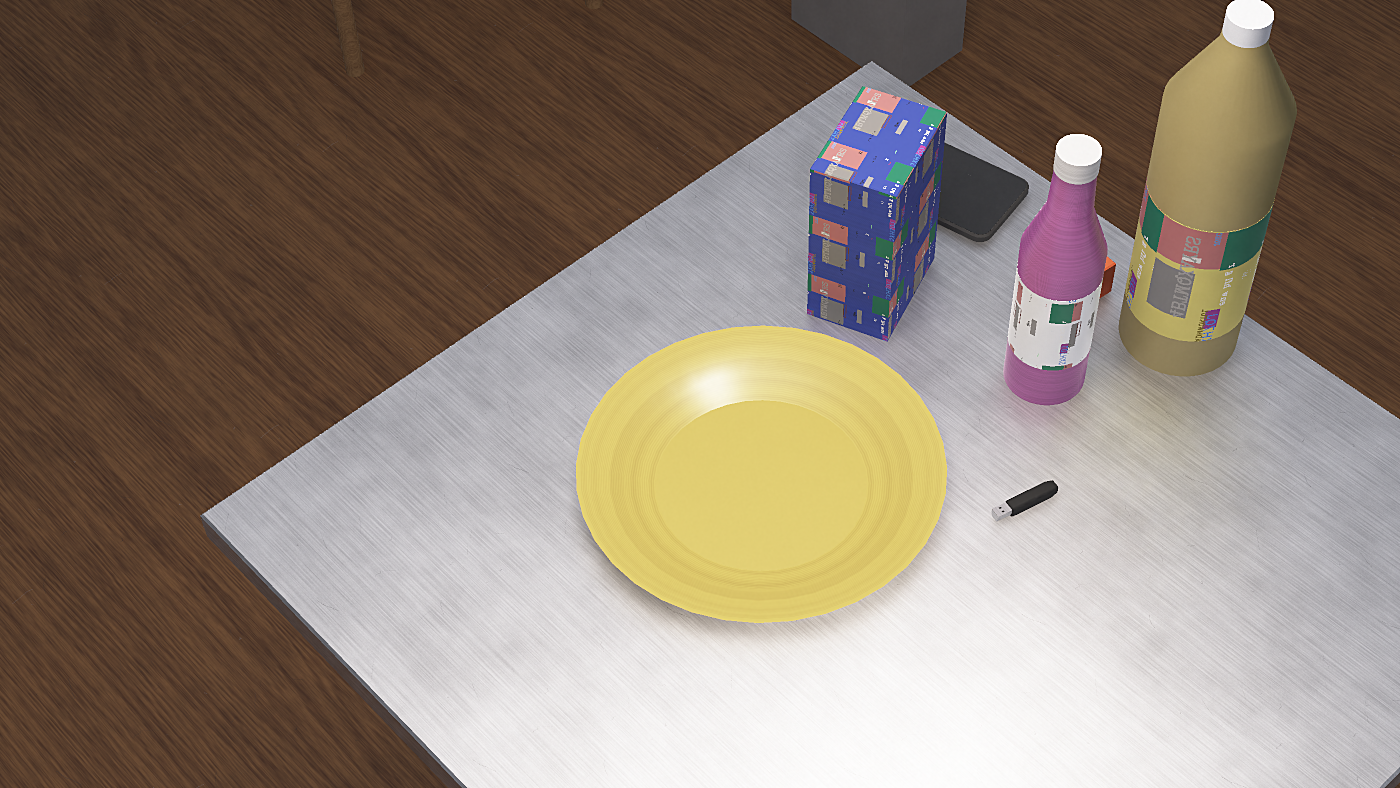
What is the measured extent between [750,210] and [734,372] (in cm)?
17.7

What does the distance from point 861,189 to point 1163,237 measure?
0.695 ft

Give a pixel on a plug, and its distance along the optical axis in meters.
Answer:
[1025, 500], 1.491 meters

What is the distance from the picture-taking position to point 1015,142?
3.04 meters

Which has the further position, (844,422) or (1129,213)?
(1129,213)

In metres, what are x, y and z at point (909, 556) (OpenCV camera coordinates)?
(0.143, 0.111, 1.448)

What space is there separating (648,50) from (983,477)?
1788mm

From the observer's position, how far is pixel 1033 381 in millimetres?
1540

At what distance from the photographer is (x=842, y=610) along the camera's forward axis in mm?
1450

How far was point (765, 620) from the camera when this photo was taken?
4.653ft

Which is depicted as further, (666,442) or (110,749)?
(110,749)

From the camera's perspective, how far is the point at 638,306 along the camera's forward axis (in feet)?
5.34

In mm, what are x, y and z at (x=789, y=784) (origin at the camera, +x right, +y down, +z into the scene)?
(58, 251, 1367)

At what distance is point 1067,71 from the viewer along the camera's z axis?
313.5 centimetres

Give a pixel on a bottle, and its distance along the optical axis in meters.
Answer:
[1208,199], 1.428 meters

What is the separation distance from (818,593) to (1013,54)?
187.6 centimetres

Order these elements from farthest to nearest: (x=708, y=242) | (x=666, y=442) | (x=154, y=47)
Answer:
(x=154, y=47) → (x=708, y=242) → (x=666, y=442)

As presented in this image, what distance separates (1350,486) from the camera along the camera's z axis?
4.935 feet

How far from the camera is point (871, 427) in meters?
1.54
